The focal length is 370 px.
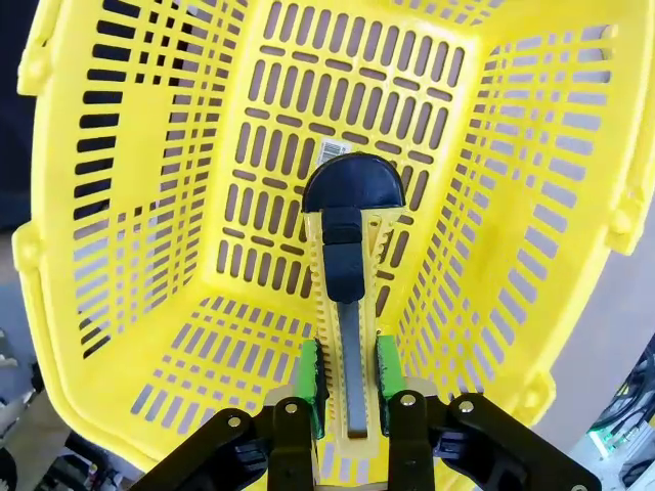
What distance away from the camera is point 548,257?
14.7 cm

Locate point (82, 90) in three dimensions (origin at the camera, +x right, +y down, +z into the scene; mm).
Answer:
(-114, -74, 136)

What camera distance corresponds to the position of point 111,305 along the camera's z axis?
8.44 inches

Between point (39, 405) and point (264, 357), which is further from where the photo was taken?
point (39, 405)

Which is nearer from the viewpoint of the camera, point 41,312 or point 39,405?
point 41,312

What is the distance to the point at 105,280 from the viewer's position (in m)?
0.203

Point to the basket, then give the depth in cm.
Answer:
[142, 206], 21.9 cm

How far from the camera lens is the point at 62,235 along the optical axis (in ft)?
0.511

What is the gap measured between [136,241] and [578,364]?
462mm

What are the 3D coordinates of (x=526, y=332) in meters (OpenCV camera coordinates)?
(0.093, 0.039, 0.151)

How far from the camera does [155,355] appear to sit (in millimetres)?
252

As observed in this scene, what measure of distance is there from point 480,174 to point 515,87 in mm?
64

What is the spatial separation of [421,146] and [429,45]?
0.085 meters

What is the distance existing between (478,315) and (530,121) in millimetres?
115

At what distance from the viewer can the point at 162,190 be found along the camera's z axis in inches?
9.27

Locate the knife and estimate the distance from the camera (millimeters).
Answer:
(345, 257), 123 millimeters

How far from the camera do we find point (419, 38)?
0.253 meters

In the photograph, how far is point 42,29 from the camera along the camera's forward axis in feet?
0.335
